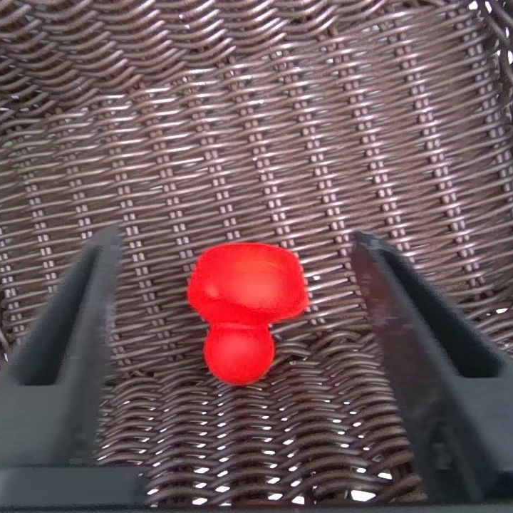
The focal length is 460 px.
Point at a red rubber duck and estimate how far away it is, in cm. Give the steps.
Pixel: (247, 280)
Edges: (234, 243), (268, 367)
Size in the image = √((268 - 234)² + (367 - 243)²) = 129 px
Physical size ≈ 4.9 cm
Depth = focal length × physical size / size in the image = 460 × 4.9 / 129 = 17.5 cm
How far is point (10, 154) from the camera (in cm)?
21.2
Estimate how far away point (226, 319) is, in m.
0.17
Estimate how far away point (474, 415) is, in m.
0.07
